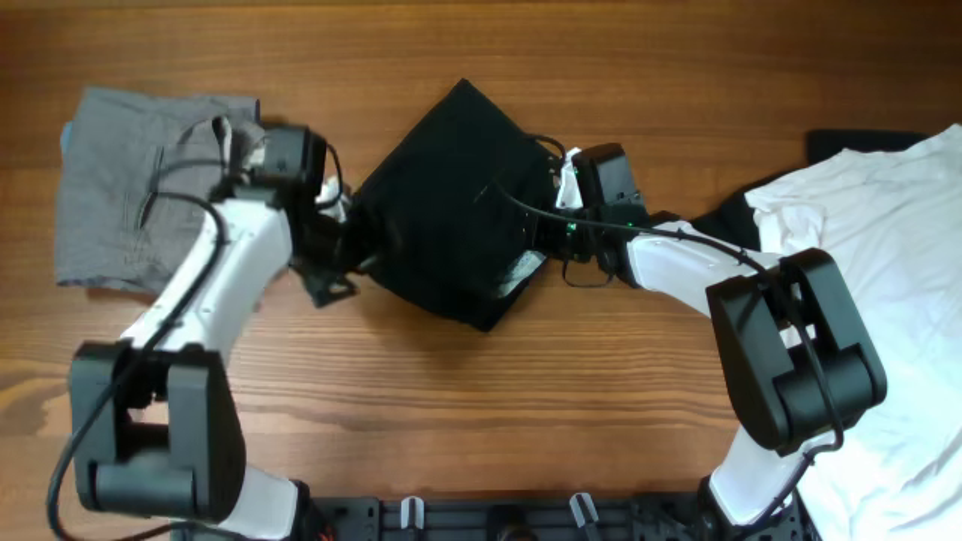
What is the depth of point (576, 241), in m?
0.81
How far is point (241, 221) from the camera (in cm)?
56.3
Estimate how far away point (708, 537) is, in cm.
70.6
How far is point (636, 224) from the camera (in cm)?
71.2
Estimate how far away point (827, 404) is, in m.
0.48
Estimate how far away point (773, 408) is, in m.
0.47
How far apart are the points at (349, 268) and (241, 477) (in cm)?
30.8
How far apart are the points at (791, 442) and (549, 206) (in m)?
0.42
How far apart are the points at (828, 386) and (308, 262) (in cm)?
49.7
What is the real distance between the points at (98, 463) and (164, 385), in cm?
6.1
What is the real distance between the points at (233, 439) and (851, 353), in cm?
43.8
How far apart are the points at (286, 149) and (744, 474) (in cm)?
52.6
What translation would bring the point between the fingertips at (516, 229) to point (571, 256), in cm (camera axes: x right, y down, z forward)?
6.7, 3.8, -6.9
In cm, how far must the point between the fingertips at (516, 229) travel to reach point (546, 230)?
10.4
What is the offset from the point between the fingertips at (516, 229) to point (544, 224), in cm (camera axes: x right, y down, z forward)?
2.9, 0.1, -10.2
